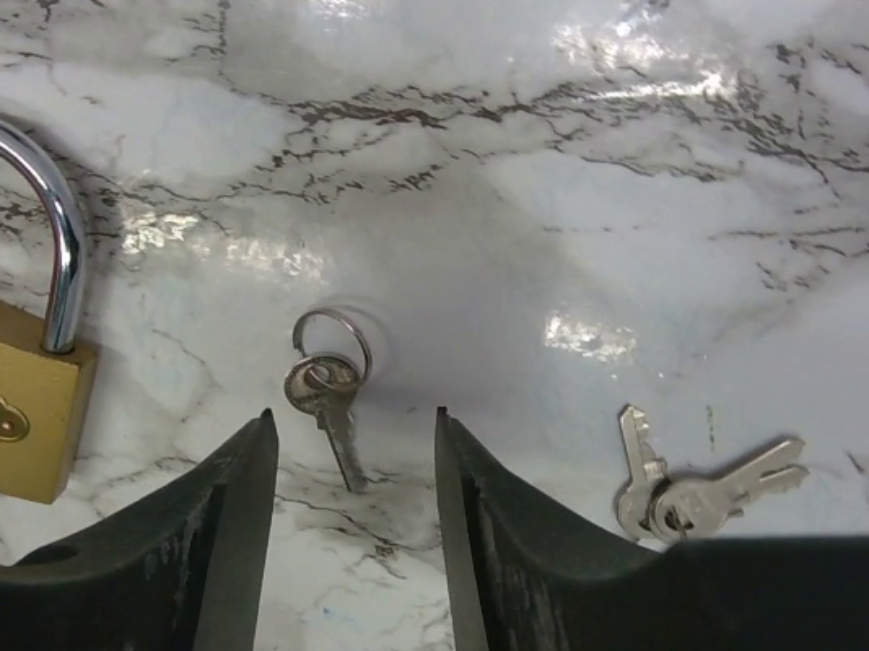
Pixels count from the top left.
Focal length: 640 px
Question: To centre the small silver key at pixel (x=692, y=508) by trimming the frame, which side should I trim, left or right?
Answer: left

Question: With pixel x growing to the right, is the small silver key at pixel (x=692, y=508)'s x-coordinate smaller or larger than the gripper's in the camera image?
Answer: larger

